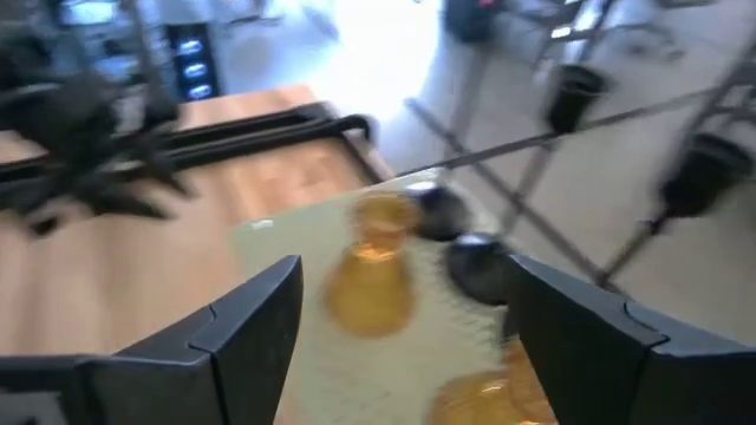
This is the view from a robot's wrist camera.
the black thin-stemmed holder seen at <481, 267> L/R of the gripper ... right
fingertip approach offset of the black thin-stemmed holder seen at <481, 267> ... 16 cm
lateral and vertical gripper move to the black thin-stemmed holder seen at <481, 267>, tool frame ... 7 cm right; 9 cm down
